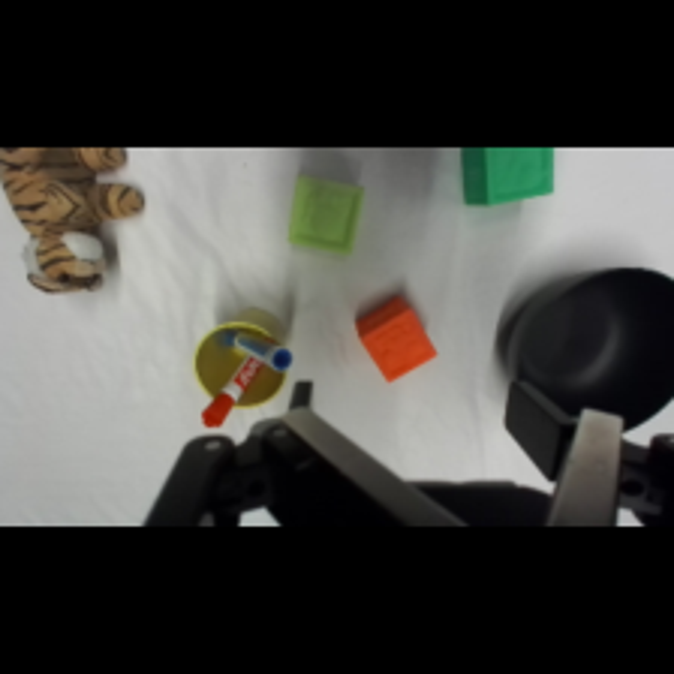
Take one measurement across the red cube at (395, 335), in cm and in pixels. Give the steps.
Real size ≈ 5.4 cm
Edges: (369, 350), (419, 322)
Size in pixels = sqrt((419 - 369)^2 + (350 - 322)^2) = 57 px
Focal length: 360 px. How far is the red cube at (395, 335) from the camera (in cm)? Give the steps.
Depth = focal length * real size / size in pixels = 360 * 5.4 / 57 = 34.1 cm
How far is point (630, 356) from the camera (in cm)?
39.1
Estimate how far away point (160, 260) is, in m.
0.356
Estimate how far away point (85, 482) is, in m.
0.438
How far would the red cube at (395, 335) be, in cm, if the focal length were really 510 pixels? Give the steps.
Depth = focal length * real size / size in pixels = 510 * 5.4 / 57 = 48.3 cm
